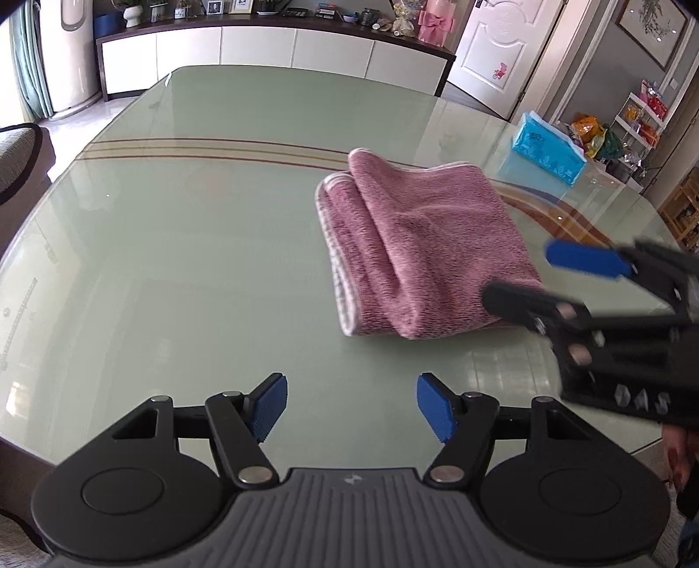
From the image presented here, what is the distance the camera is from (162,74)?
1.225 m

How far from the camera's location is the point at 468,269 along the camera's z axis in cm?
22.1

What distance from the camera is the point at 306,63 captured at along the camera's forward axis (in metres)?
1.288

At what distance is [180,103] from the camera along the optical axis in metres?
0.360

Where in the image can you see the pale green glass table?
(197, 262)

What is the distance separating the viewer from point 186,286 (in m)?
0.209

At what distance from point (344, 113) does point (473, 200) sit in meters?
0.250

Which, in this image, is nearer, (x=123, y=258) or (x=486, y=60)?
(x=123, y=258)

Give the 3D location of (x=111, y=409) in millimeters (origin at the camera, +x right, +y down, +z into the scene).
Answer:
(-148, 65, 151)

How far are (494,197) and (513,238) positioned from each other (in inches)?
2.10

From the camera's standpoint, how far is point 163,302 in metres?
0.198

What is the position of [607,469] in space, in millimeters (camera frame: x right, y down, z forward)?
(56, 37, 49)

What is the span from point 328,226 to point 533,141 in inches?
17.26

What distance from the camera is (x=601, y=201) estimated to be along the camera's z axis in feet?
1.649

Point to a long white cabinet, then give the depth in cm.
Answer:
[262,48], 120.2 cm

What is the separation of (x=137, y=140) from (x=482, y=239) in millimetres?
397

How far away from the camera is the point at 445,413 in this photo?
9.8 centimetres

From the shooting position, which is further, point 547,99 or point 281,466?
point 547,99

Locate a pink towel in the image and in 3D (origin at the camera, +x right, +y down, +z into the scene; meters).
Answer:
(420, 245), at (0.044, -0.039, 0.216)

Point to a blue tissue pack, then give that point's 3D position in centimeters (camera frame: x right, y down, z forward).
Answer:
(548,153), at (33.7, -25.8, 45.0)

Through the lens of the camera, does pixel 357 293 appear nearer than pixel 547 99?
Yes
